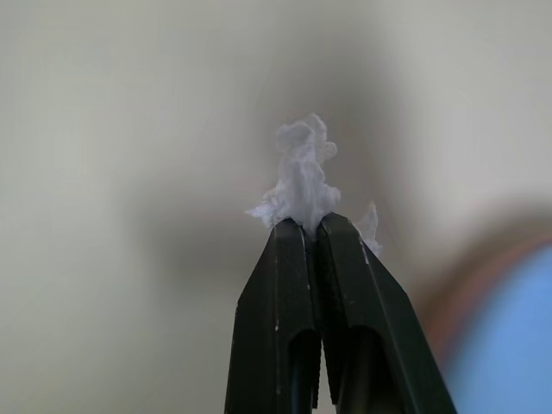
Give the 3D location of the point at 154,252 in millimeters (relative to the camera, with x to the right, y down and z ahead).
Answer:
(-38, 15, 109)

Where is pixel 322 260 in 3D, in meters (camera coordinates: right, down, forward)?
(0.011, 0.012, 0.074)

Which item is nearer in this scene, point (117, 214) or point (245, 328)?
point (245, 328)

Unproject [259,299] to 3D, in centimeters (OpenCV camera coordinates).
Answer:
(-0.2, 1.7, 6.4)

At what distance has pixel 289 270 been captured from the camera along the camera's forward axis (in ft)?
0.221

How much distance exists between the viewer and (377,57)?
5.64 inches

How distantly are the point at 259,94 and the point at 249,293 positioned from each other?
7.9cm

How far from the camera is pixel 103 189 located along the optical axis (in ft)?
0.346

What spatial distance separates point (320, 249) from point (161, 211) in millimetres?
58

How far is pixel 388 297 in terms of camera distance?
2.48 inches

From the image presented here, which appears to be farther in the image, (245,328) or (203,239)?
(203,239)

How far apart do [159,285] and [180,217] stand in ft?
0.075

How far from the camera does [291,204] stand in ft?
0.294

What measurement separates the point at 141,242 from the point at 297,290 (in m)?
0.065

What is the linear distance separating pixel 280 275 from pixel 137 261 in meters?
0.061

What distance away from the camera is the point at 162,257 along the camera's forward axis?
0.360ft

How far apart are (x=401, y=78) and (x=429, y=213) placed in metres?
0.061

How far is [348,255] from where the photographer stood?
6.9cm

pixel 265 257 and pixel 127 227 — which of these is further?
pixel 127 227

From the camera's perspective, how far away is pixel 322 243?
0.252 feet

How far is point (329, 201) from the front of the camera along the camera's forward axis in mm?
90
